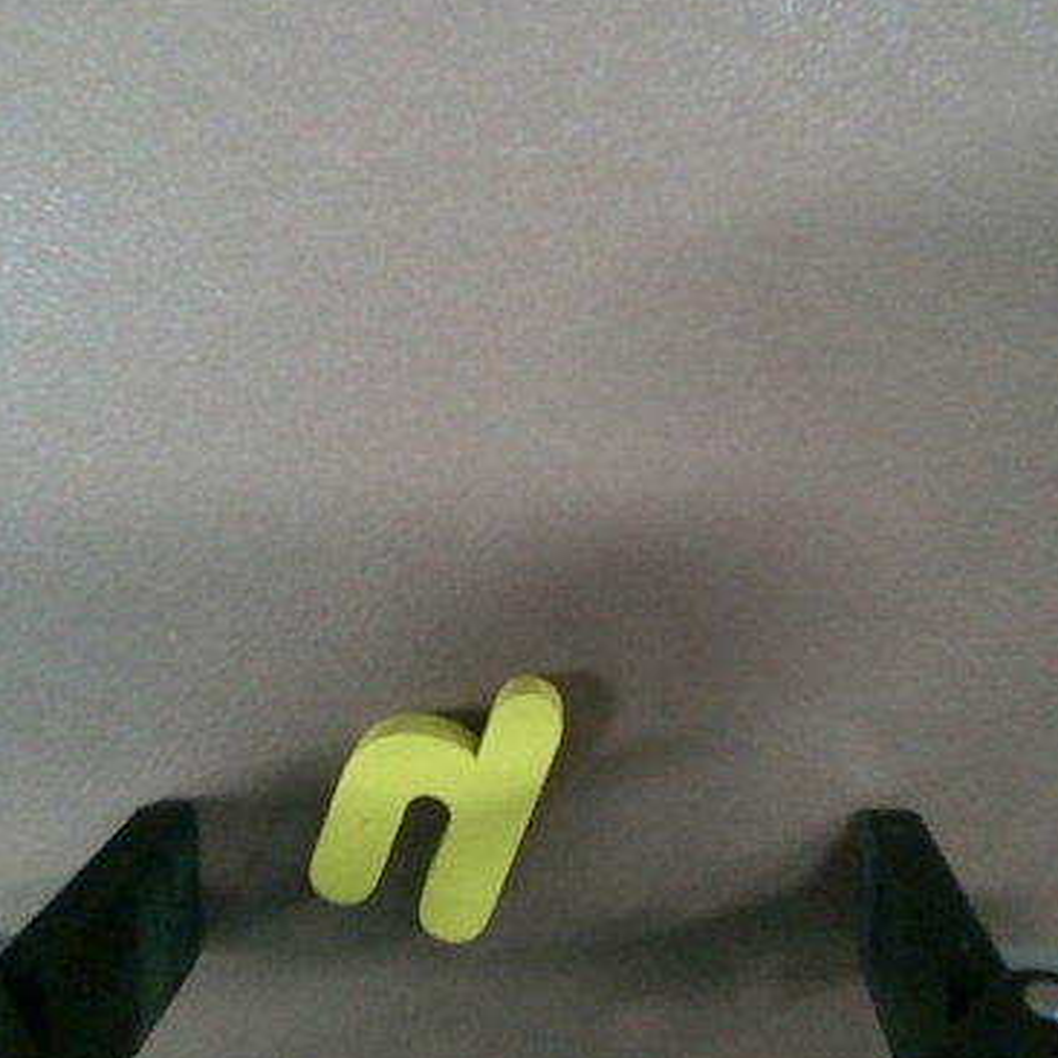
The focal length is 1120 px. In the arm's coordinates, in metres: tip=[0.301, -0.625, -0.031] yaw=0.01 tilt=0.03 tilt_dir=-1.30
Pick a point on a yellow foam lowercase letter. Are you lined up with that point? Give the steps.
Yellow foam lowercase letter: pixel (489, 825)
Going straight down, the gripper lands at: (534, 863)
Gap right in the image ≈ -0.003 m
Gap up in the image ≈ 0.020 m
Image right, in the arm's axes = (cos(yaw), sin(yaw)) = (cos(0.01), sin(0.01)) = (1.000, 0.010)
Image up, in the arm's axes = (-sin(yaw), cos(yaw)) = (-0.010, 1.000)
Move = gap right × image right + gap up × image up = -0.003 × (1.000, 0.010) + 0.020 × (-0.010, 1.000) = (-0.003, 0.020) m
New position = tip + move = (0.301, -0.625) + (-0.003, 0.020) = (0.298, -0.605) m
Length of the move = √((-0.003)² + 0.020²) = 0.02022 m
Lined up (within 0.02 m)? 0.02022 ≥ 0.02, so no
